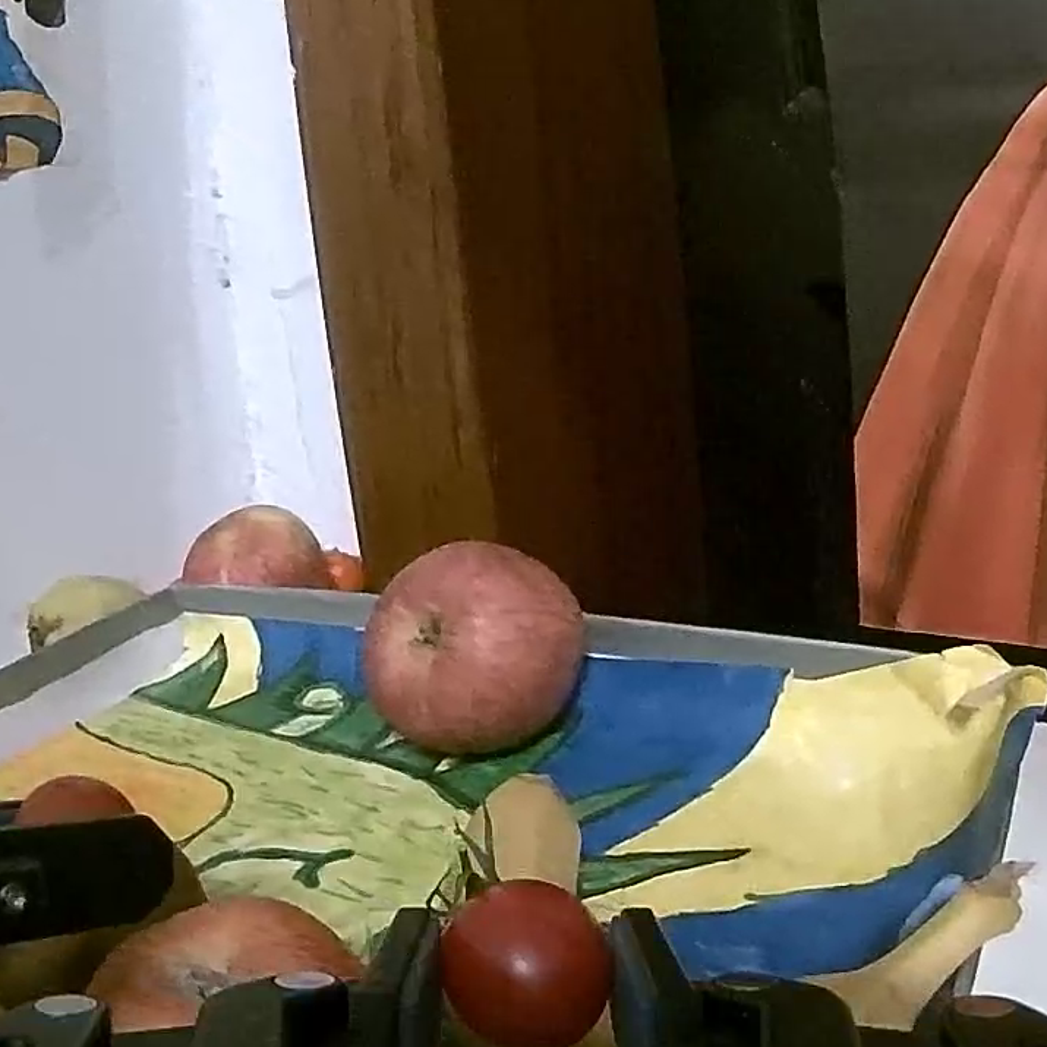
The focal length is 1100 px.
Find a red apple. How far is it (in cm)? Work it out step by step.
Pixel: (476, 639)
Endpoints: (424, 747), (521, 553)
Size in pixels = sqrt((521 - 424)^2 + (747 - 553)^2) = 217 px
Real size: about 6.9 cm
Depth = focal length * real size / size in pixels = 1100 * 6.9 / 217 = 35.0 cm
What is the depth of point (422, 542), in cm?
51.3
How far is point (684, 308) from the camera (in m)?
0.617
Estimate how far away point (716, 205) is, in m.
0.587
